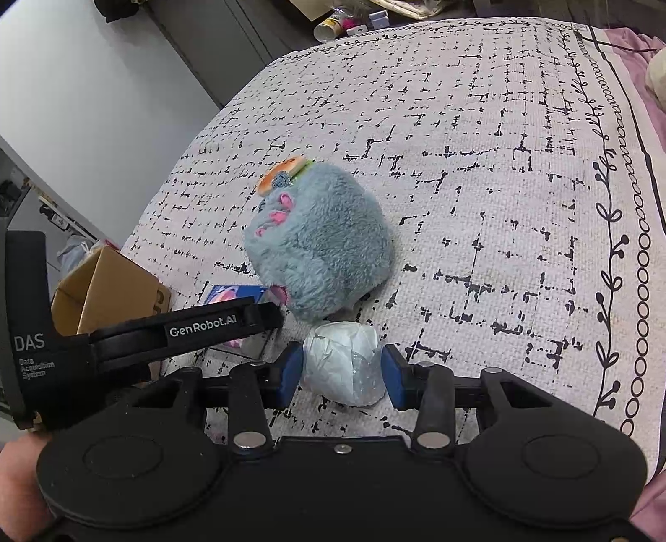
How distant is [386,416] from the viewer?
14.3cm

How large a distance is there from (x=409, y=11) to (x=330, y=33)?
22.2 cm

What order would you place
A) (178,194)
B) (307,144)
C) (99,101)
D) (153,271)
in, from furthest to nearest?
(99,101), (178,194), (153,271), (307,144)

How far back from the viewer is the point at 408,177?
225 millimetres

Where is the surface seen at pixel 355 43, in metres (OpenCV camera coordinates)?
(0.037, -0.406, 0.451)

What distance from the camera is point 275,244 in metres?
0.159

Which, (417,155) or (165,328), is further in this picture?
(417,155)

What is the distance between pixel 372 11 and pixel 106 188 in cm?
120.0

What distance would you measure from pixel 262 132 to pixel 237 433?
394 millimetres

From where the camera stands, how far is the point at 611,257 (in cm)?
12.7

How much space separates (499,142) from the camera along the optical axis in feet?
0.634

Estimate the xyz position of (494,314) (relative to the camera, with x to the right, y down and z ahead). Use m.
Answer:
(0.083, 0.022, 0.145)

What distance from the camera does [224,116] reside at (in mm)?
489

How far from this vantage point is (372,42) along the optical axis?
428 mm

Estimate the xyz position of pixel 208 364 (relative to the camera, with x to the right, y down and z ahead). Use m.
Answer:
(-0.101, 0.074, 0.230)

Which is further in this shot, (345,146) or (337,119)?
(337,119)

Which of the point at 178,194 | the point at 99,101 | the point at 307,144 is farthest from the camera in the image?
the point at 99,101

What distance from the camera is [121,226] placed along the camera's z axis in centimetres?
114.8

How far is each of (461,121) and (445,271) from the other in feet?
0.473

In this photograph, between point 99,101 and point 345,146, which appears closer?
point 345,146

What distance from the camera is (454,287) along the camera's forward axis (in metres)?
0.162

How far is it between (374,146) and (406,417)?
220 millimetres

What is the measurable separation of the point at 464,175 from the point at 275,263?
0.455ft
